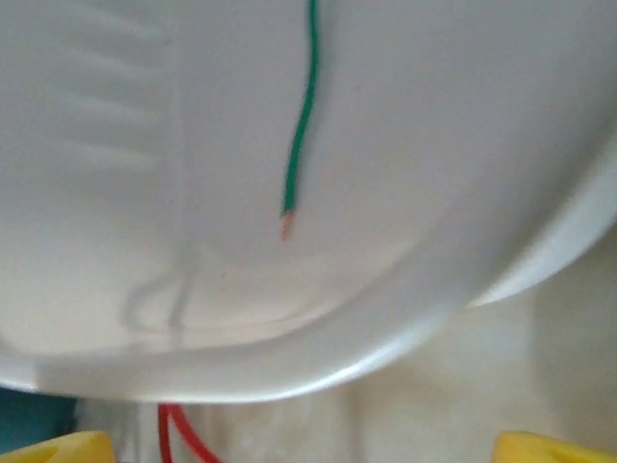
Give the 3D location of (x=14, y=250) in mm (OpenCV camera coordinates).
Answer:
(-78, 5, 138)

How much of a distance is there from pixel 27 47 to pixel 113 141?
36 millimetres

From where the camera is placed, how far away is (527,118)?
101 millimetres

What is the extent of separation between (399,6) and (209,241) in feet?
0.29

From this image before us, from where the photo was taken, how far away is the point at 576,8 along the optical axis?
97mm

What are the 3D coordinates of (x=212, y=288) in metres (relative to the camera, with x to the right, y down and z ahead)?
(-0.030, 0.018, 0.163)

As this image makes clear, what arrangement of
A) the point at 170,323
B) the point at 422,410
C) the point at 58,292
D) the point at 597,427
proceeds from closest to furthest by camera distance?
the point at 597,427 → the point at 422,410 → the point at 58,292 → the point at 170,323

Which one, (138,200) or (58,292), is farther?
(138,200)

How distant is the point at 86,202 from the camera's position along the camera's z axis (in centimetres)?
16.5

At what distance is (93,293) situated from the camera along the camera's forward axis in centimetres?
15.0

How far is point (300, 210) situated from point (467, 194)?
4.7 centimetres

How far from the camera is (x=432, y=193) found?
114 millimetres

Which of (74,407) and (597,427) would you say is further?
(74,407)

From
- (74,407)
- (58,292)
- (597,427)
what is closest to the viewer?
(597,427)

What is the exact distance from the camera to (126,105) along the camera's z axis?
181 millimetres

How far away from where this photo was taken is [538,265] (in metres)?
0.10

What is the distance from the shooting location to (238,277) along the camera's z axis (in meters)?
0.15

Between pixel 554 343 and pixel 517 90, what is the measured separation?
0.05 meters

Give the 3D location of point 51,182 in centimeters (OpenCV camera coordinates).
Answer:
(-7.7, -1.4, 15.7)

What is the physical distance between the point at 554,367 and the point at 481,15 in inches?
2.80

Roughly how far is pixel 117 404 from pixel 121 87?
116 mm

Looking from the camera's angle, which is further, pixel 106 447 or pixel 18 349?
pixel 18 349

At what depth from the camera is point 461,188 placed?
0.11 m
